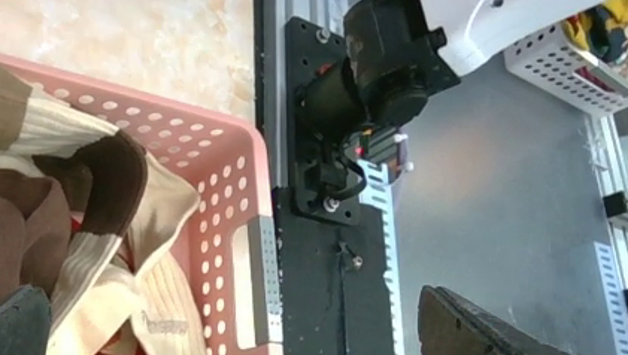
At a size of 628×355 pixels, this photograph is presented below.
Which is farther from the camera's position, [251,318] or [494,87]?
[494,87]

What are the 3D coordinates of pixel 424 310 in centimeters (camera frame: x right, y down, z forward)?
(2.4, 3.0, 14.8)

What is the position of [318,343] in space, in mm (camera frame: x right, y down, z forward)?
(2, 129, 495)

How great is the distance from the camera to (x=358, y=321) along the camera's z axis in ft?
1.724

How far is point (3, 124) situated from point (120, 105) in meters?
0.091

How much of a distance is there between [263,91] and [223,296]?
0.221m

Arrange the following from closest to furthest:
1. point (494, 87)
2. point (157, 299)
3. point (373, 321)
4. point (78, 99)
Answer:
point (78, 99), point (157, 299), point (373, 321), point (494, 87)

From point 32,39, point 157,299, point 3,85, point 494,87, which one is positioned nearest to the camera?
point 3,85

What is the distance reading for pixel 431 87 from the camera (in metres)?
0.491

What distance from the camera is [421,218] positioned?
24.85 inches

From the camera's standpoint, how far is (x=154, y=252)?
383mm

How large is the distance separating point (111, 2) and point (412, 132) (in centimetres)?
32.5

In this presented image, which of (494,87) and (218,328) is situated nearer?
(218,328)

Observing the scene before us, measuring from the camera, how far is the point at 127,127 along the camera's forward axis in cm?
39.7

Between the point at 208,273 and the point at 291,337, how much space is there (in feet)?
0.324

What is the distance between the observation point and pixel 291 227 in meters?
0.521

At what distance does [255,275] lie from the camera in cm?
38.8

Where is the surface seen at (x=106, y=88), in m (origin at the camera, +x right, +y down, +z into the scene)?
(-0.120, -0.051, 0.363)

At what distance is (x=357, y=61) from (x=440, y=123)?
0.244 metres

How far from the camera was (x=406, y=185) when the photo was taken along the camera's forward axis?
0.637 m

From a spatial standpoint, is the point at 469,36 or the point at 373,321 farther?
the point at 373,321

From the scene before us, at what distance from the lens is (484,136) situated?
29.75 inches

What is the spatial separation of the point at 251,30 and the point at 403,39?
0.558 feet
